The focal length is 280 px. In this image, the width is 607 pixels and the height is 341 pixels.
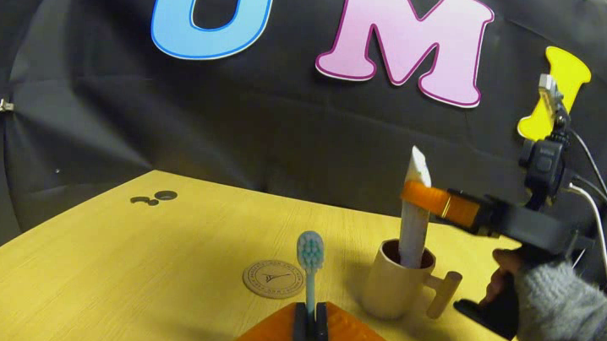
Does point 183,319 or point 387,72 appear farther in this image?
point 387,72

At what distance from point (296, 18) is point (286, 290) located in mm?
547

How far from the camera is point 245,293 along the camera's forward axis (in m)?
0.321

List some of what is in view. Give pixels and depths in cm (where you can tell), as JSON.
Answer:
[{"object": "toothpaste", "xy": [413, 215], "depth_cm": 26.9}, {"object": "round coaster", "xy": [273, 278], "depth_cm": 36.2}, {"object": "beige cup", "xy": [395, 284], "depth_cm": 27.9}, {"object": "grey knitted sleeve", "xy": [576, 329]}, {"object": "wooden desktop", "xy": [112, 275], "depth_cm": 28.5}, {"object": "toothbrush", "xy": [309, 253], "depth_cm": 13.1}]

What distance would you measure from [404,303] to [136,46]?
2.580 feet

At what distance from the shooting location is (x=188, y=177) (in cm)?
68.9

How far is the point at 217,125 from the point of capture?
1.934 ft

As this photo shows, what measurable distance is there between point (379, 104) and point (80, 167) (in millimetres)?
805

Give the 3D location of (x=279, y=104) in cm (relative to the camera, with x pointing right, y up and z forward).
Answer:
(-5.1, 15.8, 54.9)

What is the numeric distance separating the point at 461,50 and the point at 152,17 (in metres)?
0.681

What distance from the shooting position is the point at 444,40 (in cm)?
44.7

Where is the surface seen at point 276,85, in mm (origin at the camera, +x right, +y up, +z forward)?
(-55, 199, 531)

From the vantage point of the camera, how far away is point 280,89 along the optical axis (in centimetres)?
53.3

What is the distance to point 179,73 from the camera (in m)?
0.532

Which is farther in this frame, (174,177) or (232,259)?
(174,177)

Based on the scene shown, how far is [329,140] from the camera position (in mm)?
573

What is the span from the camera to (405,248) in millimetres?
282
